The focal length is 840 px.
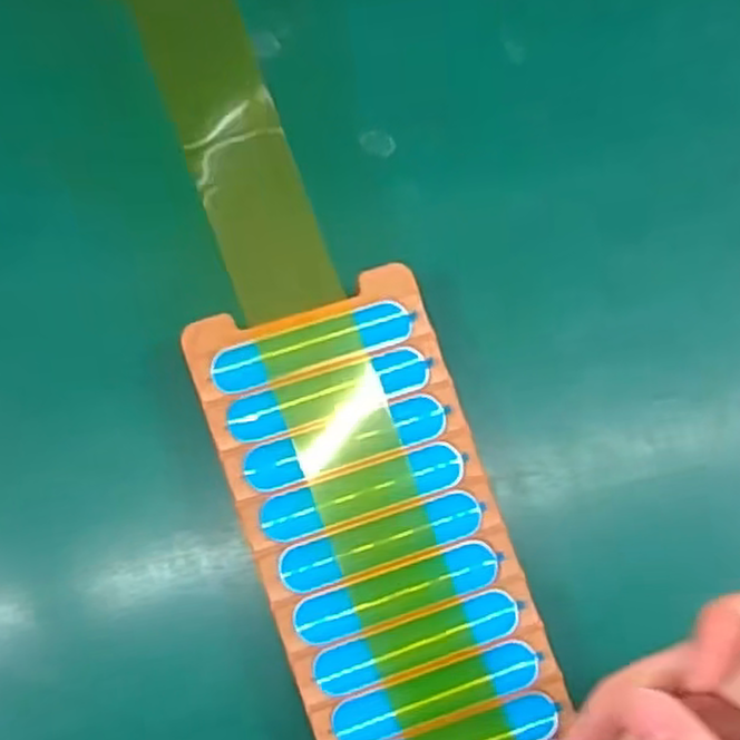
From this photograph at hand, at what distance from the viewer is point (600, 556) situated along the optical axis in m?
0.262

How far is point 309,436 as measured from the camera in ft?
0.802

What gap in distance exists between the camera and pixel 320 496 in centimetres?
24.0

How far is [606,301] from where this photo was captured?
0.289 metres

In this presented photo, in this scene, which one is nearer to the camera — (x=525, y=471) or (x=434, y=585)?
(x=434, y=585)

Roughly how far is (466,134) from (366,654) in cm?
17.8

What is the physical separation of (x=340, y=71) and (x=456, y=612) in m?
0.186

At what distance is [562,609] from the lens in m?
0.254

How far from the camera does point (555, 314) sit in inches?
11.30

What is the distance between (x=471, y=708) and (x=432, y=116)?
7.73 inches

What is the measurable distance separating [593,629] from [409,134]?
0.176 meters

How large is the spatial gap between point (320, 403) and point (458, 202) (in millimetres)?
92

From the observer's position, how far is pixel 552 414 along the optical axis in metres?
0.276

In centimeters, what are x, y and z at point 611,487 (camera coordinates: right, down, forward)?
(7.9, 3.9, 27.0)

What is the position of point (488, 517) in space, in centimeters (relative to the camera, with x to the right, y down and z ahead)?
(3.6, 4.5, 25.0)

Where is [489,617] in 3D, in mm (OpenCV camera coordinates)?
(36, 74, 238)

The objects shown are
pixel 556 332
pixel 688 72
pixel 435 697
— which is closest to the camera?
pixel 435 697

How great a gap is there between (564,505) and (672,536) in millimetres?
38

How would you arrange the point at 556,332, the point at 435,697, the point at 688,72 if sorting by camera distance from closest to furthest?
the point at 435,697 → the point at 556,332 → the point at 688,72

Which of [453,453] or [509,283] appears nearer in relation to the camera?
[453,453]

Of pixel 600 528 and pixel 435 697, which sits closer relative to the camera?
pixel 435 697

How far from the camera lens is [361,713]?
0.226 metres

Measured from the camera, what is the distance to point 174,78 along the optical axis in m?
0.265
